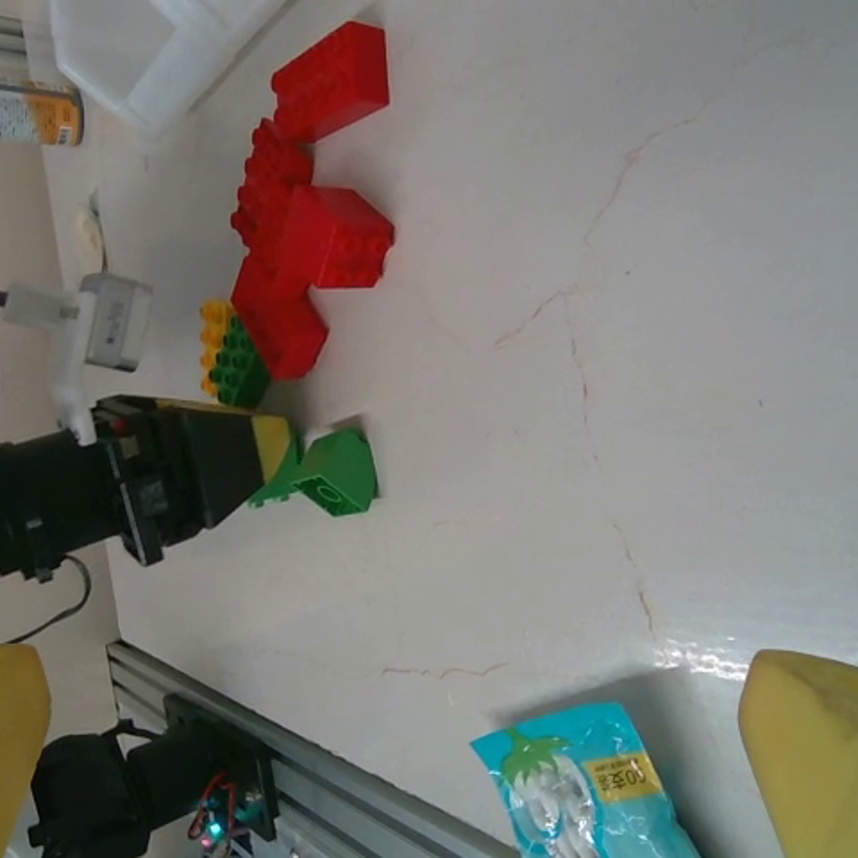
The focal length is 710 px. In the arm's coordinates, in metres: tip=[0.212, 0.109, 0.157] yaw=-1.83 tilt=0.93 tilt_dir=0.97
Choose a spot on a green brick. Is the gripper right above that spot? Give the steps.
Green brick: at (335, 478)
Spot straight below the gripper: (836, 490)
Error right in the image ≈ -0.204 m
Error up in the image ≈ -0.038 m
Image right, in the arm's axes = (cos(yaw), sin(yaw)) = (cos(-1.83), sin(-1.83)) = (-0.256, -0.967)
Image up, in the arm's axes = (-sin(yaw), cos(yaw)) = (0.967, -0.256)
Move = error right * image right + error up * image up = -0.204 * (-0.256, -0.967) + (-0.038) * (0.967, -0.256) = (0.015, 0.207) m
Goal = tip + move = (0.212, 0.109) + (0.015, 0.207) = (0.227, 0.316) m
Distance to move = sqrt(0.015^2 + 0.207^2) = 0.208 m
Lined up (within 0.02 m)? 0.208 >= 0.02, so no
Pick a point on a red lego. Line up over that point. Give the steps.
Red lego: at (335, 84)
Spot straight below the gripper: (836, 490)
Error right in the image ≈ -0.201 m
Error up in the image ≈ 0.137 m
Image right, in the arm's axes = (cos(yaw), sin(yaw)) = (cos(-1.83), sin(-1.83)) = (-0.256, -0.967)
Image up, in the arm's axes = (-sin(yaw), cos(yaw)) = (0.967, -0.256)
Move = error right * image right + error up * image up = -0.201 * (-0.256, -0.967) + 0.137 * (0.967, -0.256) = (0.184, 0.159) m
Goal = tip + move = (0.212, 0.109) + (0.184, 0.159) = (0.396, 0.268) m
Distance to move = sqrt(0.184^2 + 0.159^2) = 0.243 m
Lined up to begin with (within 0.02 m)? 0.243 >= 0.02, so no
